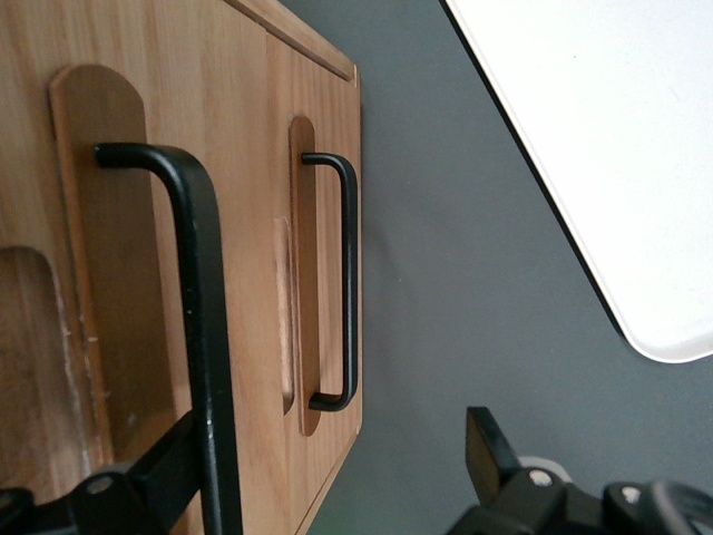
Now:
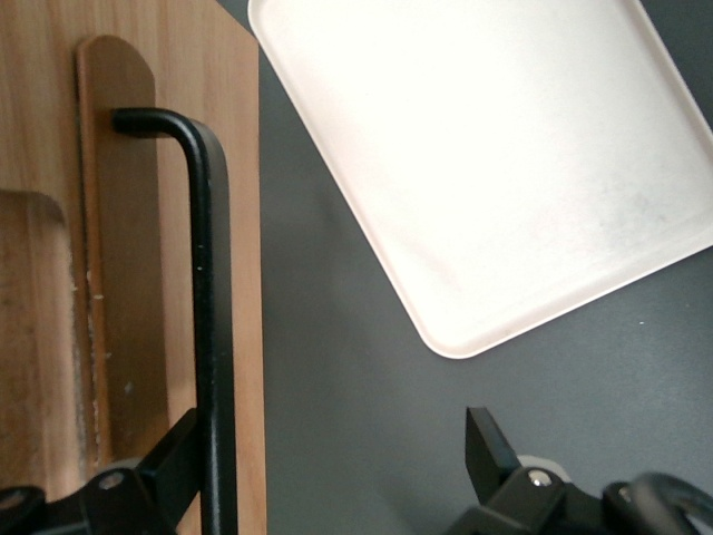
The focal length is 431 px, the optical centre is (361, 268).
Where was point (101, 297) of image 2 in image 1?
moved
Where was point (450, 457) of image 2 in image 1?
[643, 463]
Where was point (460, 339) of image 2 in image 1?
[669, 338]
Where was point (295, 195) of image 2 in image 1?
[477, 175]
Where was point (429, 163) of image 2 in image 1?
[649, 136]
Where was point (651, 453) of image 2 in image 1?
out of view
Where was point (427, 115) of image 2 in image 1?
[652, 78]
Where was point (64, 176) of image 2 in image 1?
moved
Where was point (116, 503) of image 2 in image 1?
on the gripper
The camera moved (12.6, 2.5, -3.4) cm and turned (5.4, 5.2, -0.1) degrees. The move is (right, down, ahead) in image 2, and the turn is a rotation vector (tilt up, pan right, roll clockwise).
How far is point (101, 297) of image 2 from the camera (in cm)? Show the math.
Match in image 1: it moved, so can't triangulate
Depth by eye ~ 12.6 cm
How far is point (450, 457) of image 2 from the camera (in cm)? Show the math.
Match in image 1: (643, 463)
Lens distortion: small
Corrected for the turn = (643, 463) rotated by (-5.4, -5.2, 0.1) degrees = (601, 502)
Shift in x = 601 - 450 = 151 px
Pixels from centre = 601 - 361 = 240 px
Depth = (focal length * move right - pixels from centre * move ahead) / shift = (431 * 12.6 - 240 * (-3.4)) / 151 = (5430.6 - (-816)) / 151 = 6246.6 / 151 = 41.4 cm
